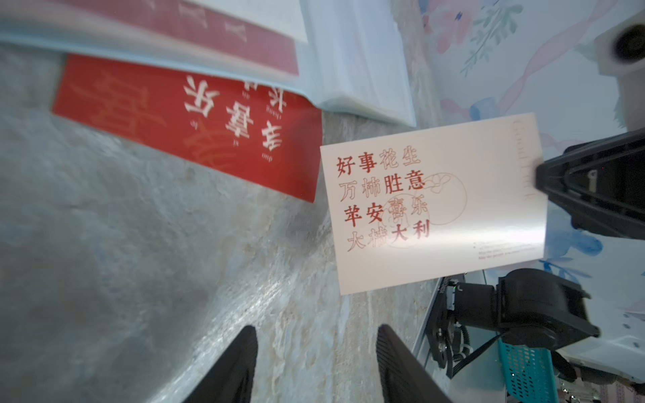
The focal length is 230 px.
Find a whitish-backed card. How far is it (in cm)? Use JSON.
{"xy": [437, 206], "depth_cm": 15.1}
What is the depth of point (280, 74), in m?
0.145
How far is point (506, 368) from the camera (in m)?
0.638
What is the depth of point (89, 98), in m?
0.094
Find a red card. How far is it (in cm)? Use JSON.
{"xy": [247, 129], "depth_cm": 14.3}
